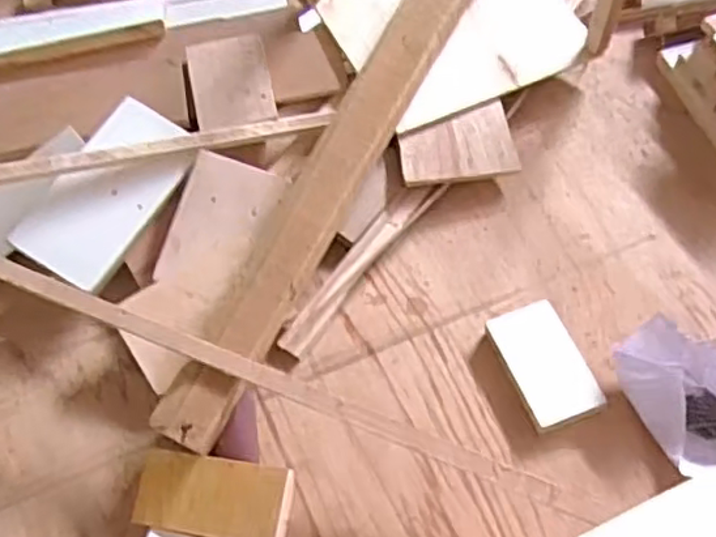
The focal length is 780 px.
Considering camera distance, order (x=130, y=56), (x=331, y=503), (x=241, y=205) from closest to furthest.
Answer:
1. (x=331, y=503)
2. (x=241, y=205)
3. (x=130, y=56)

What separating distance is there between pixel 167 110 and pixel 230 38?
4.72 inches

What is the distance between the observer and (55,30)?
0.94m

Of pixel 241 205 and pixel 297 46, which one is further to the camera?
pixel 297 46

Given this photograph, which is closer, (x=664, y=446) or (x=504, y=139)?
(x=664, y=446)

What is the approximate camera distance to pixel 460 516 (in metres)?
0.64

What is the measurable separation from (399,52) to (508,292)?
27.2 cm

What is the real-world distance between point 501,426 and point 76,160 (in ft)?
1.56

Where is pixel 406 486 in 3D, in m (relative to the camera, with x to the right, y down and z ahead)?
(0.042, 0.186, 0.659)

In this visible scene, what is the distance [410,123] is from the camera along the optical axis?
827 mm

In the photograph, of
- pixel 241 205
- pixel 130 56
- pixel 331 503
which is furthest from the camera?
pixel 130 56

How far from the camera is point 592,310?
73.8cm

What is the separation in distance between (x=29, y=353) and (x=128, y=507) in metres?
0.21

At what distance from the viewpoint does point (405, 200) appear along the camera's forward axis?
2.640 feet

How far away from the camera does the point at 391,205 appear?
0.80m

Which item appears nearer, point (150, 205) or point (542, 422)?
point (542, 422)

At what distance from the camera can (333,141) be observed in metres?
0.78

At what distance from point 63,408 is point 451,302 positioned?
38.1 cm

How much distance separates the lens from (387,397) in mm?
704

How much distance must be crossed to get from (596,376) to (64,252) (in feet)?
1.69

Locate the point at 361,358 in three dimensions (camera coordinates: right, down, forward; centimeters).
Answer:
(0.3, 8.5, 72.9)

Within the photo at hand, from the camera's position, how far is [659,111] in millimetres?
864

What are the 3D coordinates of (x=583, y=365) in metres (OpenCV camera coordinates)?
(0.198, 0.085, 0.684)
